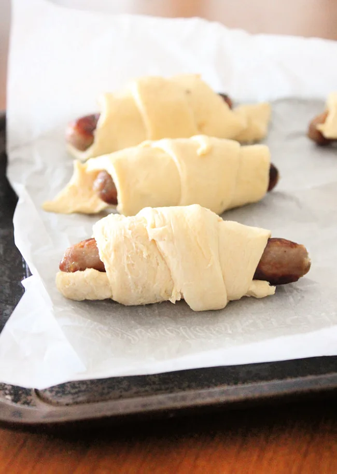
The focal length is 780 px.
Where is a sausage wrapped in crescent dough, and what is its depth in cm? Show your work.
Position in the image: (172, 177)
Edges: (44, 204), (268, 166)
Size in the image = √((268 − 44)² + (204 − 166)²) = 227 px
Actual size ≈ 10.9 cm
Depth = focal length × actual size / size in the image = 780 × 10.9 / 227 = 37.5 cm
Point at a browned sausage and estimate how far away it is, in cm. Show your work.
Position in the image: (269, 265)
Edges: (64, 257), (308, 263)
Size in the image = √((308 − 64)² + (263 − 257)²) = 244 px
Actual size ≈ 9.9 cm
Depth = focal length × actual size / size in the image = 780 × 9.9 / 244 = 31.6 cm
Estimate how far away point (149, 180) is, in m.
0.368
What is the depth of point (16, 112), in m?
0.463
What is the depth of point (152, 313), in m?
0.318
